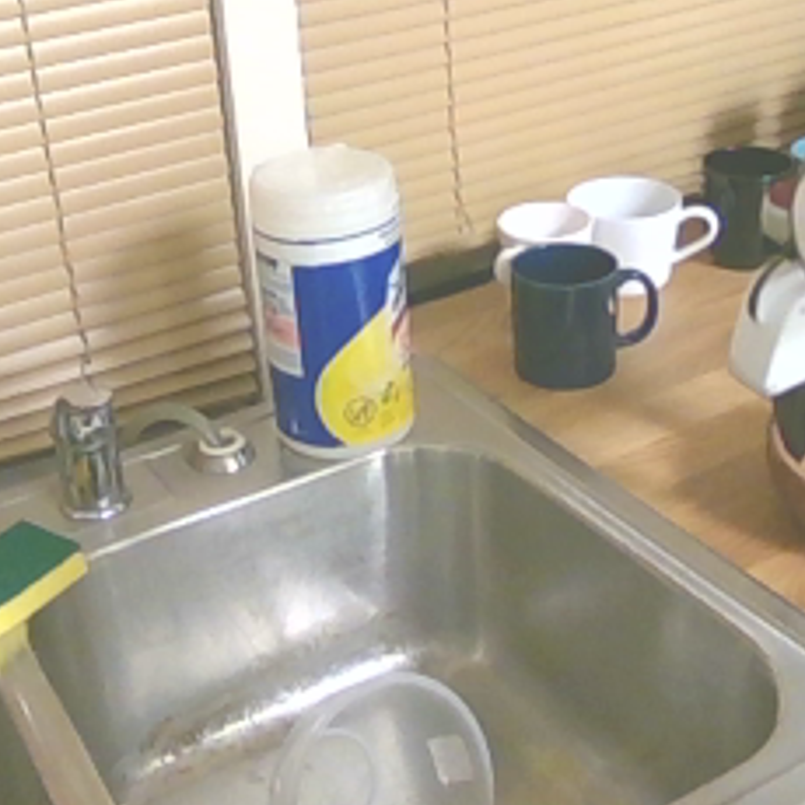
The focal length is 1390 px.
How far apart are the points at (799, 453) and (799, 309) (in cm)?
15.0
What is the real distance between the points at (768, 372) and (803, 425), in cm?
8.6
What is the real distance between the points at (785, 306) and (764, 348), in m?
0.030
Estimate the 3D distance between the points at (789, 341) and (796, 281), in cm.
3.4
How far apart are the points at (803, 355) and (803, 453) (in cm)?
10.9
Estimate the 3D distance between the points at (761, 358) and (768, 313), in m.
0.029
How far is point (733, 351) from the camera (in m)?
0.797
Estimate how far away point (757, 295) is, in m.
0.752
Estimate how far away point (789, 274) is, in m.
0.753
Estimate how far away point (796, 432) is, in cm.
85.4
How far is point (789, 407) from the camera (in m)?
0.845
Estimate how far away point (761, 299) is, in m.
0.755
